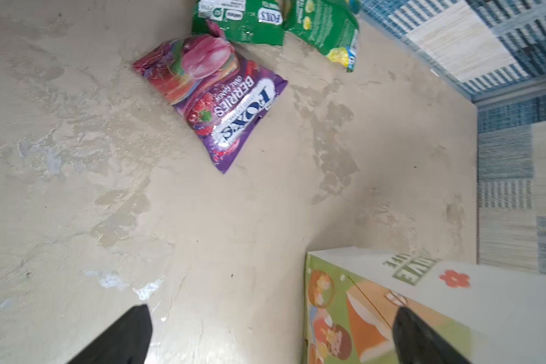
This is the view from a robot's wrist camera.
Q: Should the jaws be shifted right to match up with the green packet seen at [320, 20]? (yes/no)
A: Yes.
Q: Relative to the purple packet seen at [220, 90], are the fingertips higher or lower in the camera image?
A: Lower.
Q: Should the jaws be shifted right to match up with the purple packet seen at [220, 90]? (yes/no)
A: No.
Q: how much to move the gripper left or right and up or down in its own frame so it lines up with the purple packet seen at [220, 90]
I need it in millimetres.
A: Left 49 millimetres and up 43 millimetres.
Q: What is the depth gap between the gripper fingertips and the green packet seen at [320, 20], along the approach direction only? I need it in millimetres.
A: 372 millimetres.
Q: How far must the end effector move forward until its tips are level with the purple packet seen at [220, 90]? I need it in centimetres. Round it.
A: 22 centimetres.
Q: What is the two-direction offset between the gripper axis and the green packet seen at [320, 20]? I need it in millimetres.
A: Right 82 millimetres and up 112 millimetres.
